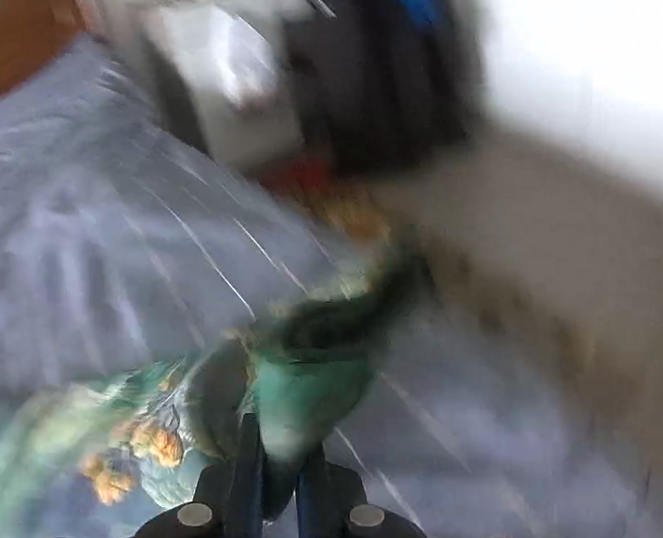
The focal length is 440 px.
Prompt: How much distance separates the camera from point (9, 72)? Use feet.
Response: Roughly 4.0 ft.

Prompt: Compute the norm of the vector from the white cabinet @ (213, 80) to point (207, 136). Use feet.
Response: I get 0.7 ft.

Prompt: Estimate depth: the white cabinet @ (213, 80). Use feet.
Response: Roughly 4.8 ft.

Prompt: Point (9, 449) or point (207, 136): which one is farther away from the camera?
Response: The more distant is point (207, 136).

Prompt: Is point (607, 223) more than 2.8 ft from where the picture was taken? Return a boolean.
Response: True

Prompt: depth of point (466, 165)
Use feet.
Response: Depth: 5.3 ft.

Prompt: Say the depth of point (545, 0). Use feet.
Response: It's about 4.4 ft away.

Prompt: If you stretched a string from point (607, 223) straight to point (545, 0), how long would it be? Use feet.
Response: That's roughly 2.9 ft.

